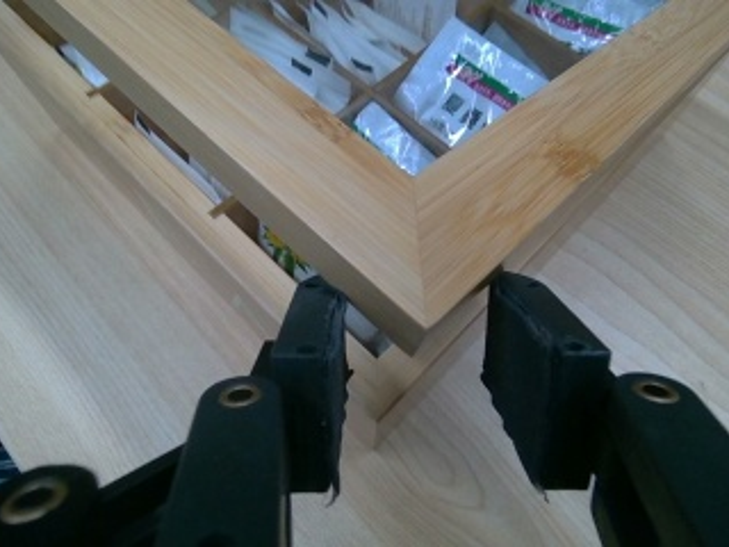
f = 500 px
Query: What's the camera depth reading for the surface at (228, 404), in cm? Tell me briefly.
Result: Maybe 6.7 cm.
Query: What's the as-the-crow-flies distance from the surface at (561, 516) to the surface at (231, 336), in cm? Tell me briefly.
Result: I'd say 15.0 cm.
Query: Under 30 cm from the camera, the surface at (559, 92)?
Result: Yes.
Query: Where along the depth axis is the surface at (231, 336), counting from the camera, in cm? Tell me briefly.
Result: Roughly 21.3 cm.
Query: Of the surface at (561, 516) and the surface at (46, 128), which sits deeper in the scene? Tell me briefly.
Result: The surface at (46, 128) is the more distant one.
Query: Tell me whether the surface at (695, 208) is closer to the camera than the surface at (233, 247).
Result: No.
